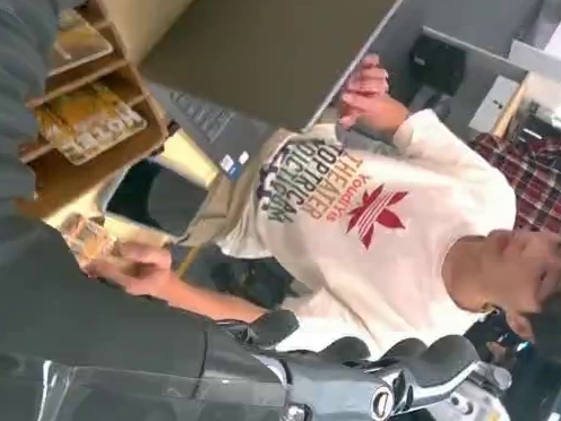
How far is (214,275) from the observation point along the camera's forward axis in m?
2.29

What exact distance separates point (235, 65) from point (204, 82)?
33 mm

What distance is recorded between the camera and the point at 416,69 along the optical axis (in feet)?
10.03

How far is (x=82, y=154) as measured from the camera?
337 mm

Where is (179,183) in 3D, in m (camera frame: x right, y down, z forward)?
(-0.120, -0.032, 0.631)

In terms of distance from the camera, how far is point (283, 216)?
3.117ft

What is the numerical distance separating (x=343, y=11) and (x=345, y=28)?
0.02 meters

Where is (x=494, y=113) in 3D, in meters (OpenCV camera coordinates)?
(1.285, -0.584, 2.784)

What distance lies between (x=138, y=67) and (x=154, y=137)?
145 millimetres

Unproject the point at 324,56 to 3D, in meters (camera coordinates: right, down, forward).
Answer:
(0.032, -0.108, 0.346)

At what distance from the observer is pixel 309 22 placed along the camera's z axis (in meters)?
0.38

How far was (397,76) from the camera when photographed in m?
3.04

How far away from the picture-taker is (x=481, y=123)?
9.232ft

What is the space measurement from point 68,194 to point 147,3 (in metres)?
0.20

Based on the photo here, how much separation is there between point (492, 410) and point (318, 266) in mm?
1336

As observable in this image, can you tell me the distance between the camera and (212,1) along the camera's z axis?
0.49 m

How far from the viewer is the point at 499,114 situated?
9.067 feet

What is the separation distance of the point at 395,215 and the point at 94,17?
621 mm
